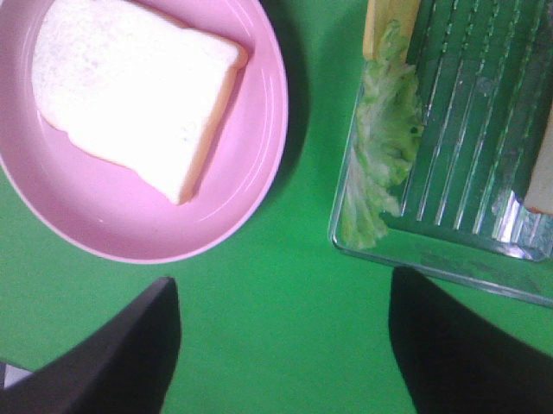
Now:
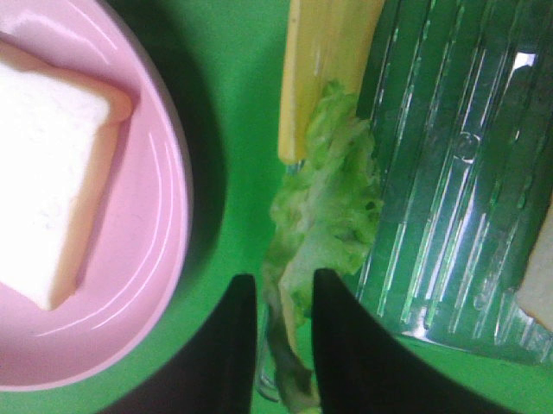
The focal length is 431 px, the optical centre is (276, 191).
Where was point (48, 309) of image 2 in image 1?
[177, 203]
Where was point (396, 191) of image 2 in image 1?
[433, 121]
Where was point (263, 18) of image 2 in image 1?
out of view
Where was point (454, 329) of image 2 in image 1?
[476, 231]
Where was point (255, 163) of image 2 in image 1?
[329, 101]
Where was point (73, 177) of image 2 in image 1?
[206, 103]
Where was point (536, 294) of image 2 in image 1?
[536, 189]
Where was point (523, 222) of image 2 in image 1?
[528, 147]
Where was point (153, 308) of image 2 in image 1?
[252, 200]
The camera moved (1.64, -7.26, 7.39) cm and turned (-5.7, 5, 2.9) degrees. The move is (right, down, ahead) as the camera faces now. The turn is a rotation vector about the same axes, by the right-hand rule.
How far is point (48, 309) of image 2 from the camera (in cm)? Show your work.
Same point in image 1: (177, 203)
Lens distortion: small
Without the rotation = (177, 203) rotated by (5.7, -5, -2.9) degrees = (136, 166)
Disparity in y = 166 − 309 = -143 px
Pixels from centre = 166 − 191 = -25 px
Depth = (focal length × move down − pixels from centre × move ahead) ÷ disparity = (431 × (-7.26) − (-25) × 7.39) ÷ (-143) = (-3129.06 − (-184.75)) ÷ (-143) = -2944.31 ÷ (-143) = 20.6 cm
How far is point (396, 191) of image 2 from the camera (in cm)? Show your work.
Same point in image 1: (433, 121)
Lens distortion: small
Without the rotation = (433, 121) rotated by (5.7, -5, -2.9) degrees = (390, 72)
Disparity in y = 72 − 191 = -119 px
Pixels from centre = 72 − 191 = -119 px
Depth = (focal length × move down − pixels from centre × move ahead) ÷ disparity = (431 × (-7.26) − (-119) × 7.39) ÷ (-119) = (-3129.06 − (-879.41)) ÷ (-119) = -2249.65 ÷ (-119) = 18.9 cm
